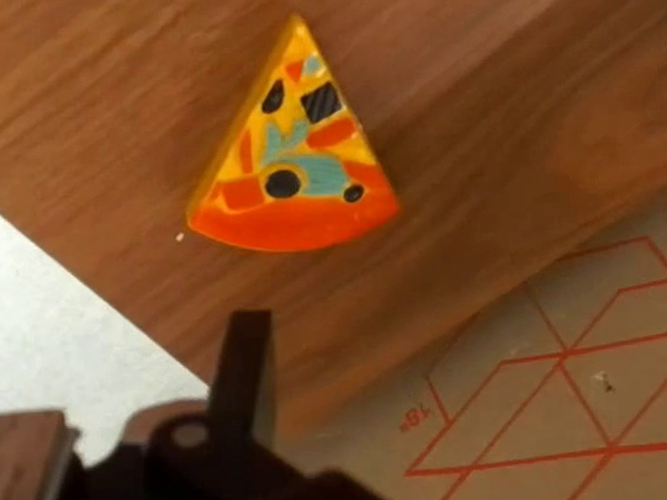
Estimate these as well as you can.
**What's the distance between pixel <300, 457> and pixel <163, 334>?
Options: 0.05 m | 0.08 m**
0.08 m

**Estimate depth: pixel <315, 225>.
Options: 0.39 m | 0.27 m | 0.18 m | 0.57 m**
0.27 m

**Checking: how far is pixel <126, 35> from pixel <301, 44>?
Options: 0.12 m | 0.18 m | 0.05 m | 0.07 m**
0.05 m

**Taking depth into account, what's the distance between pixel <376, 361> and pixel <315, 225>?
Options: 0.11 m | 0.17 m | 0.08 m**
0.08 m

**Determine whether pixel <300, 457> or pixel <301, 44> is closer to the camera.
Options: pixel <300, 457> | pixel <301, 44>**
pixel <301, 44>

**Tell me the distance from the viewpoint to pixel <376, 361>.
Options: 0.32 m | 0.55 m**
0.32 m

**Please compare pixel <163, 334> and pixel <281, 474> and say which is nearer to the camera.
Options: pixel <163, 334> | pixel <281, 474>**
pixel <281, 474>

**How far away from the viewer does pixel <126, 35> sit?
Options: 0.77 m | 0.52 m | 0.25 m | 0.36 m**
0.25 m

